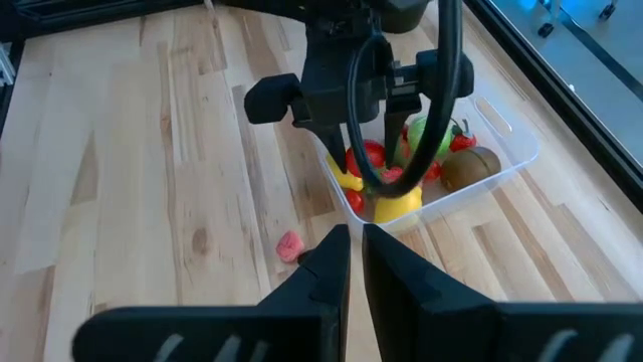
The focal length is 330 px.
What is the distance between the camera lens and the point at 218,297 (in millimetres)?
328

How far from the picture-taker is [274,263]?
1.123 ft

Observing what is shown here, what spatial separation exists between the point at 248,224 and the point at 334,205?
9.8cm

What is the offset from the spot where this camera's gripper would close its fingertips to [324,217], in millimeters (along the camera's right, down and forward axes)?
(-15, 21, 258)

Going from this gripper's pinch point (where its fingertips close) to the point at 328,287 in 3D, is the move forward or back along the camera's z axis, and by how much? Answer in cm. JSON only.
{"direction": "back", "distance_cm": 4.5}

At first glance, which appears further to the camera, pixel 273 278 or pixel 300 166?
pixel 300 166

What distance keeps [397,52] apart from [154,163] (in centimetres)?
38.0

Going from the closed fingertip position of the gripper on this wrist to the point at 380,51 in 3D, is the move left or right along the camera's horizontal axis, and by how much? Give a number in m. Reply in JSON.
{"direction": "right", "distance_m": 0.028}

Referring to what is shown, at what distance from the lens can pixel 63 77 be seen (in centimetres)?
49.7

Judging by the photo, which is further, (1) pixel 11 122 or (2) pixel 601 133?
(1) pixel 11 122

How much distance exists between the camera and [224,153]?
16.35 inches

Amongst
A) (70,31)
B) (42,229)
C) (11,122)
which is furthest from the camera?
(70,31)

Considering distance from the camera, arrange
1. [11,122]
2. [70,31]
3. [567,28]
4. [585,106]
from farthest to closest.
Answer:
[567,28] > [70,31] > [11,122] > [585,106]

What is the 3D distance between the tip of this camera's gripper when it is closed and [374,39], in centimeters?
17.5

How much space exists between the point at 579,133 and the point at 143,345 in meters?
0.502

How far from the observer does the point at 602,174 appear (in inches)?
14.94

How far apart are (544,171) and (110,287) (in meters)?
0.502

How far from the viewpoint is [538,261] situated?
33.3cm

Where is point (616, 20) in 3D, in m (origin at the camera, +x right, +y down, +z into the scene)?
(1.796, -1.006, 2.014)

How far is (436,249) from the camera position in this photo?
1.126ft

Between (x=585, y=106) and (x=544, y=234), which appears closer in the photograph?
(x=544, y=234)

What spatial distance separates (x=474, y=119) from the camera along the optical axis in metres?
0.428

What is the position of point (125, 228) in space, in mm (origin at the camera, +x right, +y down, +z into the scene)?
(-231, 53, 368)

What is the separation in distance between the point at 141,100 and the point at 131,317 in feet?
1.697

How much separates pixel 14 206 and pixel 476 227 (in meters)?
0.539

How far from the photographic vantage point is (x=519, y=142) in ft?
1.335

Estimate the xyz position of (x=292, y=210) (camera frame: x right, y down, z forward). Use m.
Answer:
(-0.040, 0.032, 0.372)
